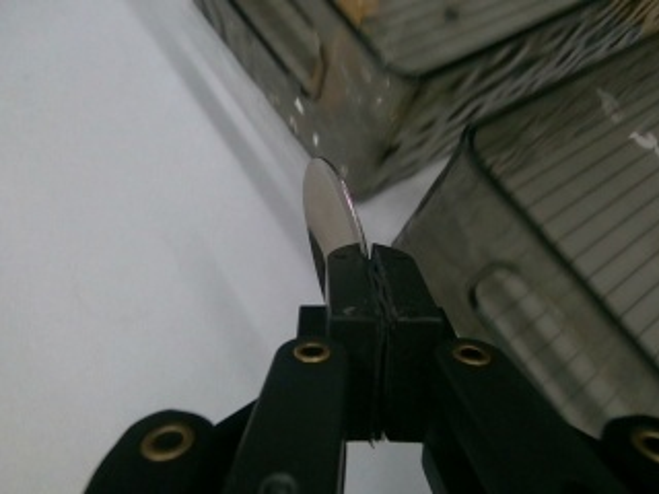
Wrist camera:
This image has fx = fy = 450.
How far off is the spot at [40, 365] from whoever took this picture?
15 centimeters
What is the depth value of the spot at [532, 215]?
21 centimeters
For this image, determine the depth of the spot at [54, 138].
19 centimeters
